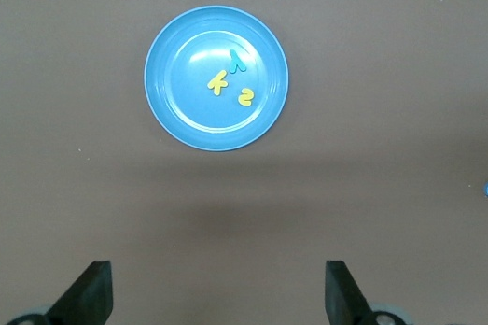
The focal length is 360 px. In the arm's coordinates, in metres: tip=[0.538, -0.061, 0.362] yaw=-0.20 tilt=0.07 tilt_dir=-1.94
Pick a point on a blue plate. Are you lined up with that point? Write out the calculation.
Blue plate: pixel (216, 67)
Spot straight below the gripper: (238, 135)
Gap right in the picture ≈ -0.031 m
Gap up in the picture ≈ 0.096 m
Picture right, in the arm's axes = (cos(yaw), sin(yaw)) = (cos(-0.20), sin(-0.20)) = (0.980, -0.199)
Picture up, in the arm's axes = (-sin(yaw), cos(yaw)) = (0.199, 0.980)
Move = gap right × picture right + gap up × picture up = -0.031 × (0.980, -0.199) + 0.096 × (0.199, 0.980) = (-0.011, 0.100) m
Goal = tip + move = (0.538, -0.061) + (-0.011, 0.100) = (0.527, 0.039) m
Length of the move = √((-0.011)² + 0.100²) = 0.101 m
Lined up (within 0.02 m)? 0.101 ≥ 0.02, so no
